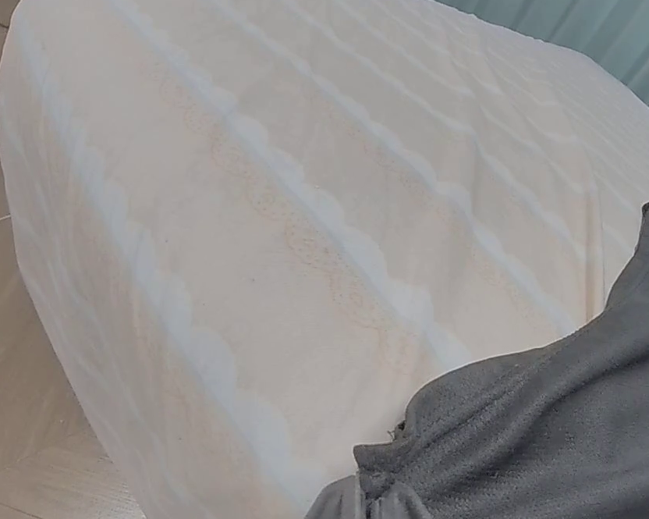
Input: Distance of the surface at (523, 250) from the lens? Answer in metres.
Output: Roughly 0.203 m.
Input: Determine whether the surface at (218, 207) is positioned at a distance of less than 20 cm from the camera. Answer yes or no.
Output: Yes.
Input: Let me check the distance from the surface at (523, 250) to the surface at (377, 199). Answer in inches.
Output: Roughly 3.4 in.
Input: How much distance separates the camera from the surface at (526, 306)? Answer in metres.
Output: Roughly 0.177 m.
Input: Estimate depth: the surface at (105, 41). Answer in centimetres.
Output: Roughly 22.8 cm.
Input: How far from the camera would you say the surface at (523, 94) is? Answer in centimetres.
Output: Roughly 39.9 cm.
